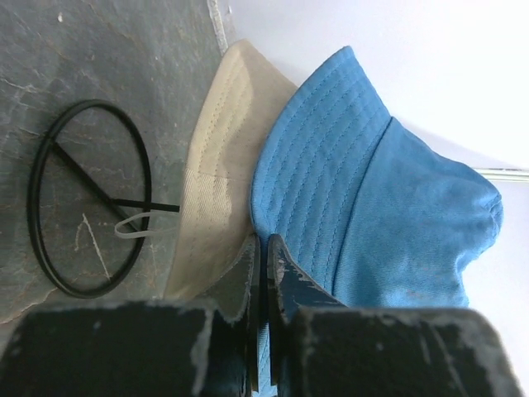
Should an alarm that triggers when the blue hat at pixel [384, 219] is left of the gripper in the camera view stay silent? yes
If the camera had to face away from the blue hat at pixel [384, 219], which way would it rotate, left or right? left
